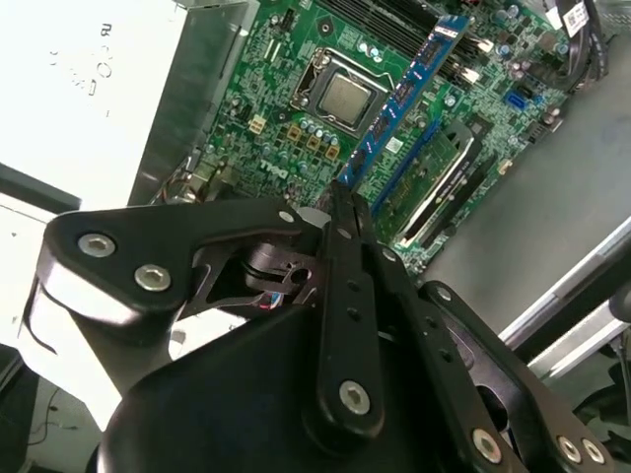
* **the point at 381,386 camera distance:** 7.1 cm
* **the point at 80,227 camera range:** 7.6 cm
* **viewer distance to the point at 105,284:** 6.8 cm
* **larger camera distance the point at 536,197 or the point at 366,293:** the point at 536,197
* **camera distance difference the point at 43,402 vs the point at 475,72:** 148.5 cm
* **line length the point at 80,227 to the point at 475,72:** 29.3 cm
